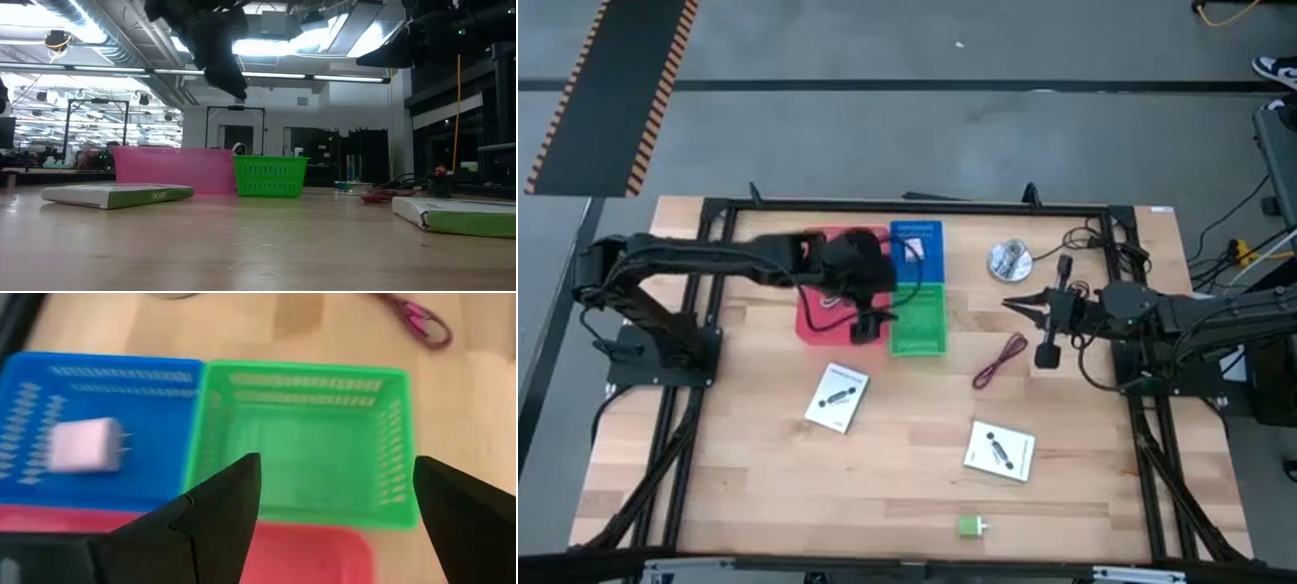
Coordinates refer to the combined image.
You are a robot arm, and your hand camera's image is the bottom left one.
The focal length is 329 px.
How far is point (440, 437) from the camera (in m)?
0.283
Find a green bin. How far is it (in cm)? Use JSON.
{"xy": [302, 440], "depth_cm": 27.9}
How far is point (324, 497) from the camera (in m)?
0.262
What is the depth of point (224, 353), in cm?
31.0
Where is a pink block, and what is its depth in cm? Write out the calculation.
Pixel: (85, 447)
Edges: (84, 420), (84, 471)
Size in pixels = 471 − 420 = 51 px
Physical size ≈ 4.0 cm
Depth = focal length × physical size ÷ size in pixels = 329 × 4.0 ÷ 51 = 25.8 cm
